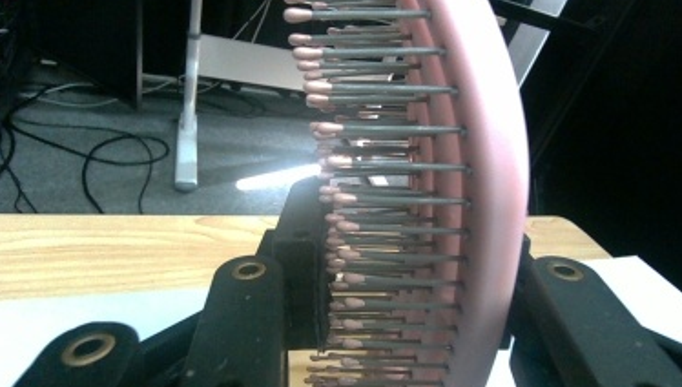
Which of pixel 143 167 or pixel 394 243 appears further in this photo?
pixel 143 167

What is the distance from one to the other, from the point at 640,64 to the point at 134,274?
137.0cm

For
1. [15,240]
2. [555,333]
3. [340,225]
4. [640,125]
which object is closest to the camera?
[555,333]

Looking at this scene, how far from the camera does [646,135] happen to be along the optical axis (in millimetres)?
1096

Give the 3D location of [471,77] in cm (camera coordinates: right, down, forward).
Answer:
(2.2, -2.0, 6.6)

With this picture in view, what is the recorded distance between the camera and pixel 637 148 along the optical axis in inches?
44.05

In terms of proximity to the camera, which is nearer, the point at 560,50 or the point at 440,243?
the point at 440,243

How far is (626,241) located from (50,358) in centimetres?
139.8

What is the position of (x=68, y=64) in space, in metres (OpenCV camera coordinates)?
(-1.039, -0.491, 1.515)

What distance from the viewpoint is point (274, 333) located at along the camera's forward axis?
0.193 ft

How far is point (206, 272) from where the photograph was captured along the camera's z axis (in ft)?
0.96

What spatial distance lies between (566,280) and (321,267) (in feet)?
0.15

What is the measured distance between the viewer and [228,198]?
52.16 inches

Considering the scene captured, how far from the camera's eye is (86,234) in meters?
0.29

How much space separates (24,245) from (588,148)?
1.42 meters

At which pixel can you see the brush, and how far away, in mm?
[480, 203], 69 mm

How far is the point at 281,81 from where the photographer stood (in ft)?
5.13

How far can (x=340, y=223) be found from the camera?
82mm
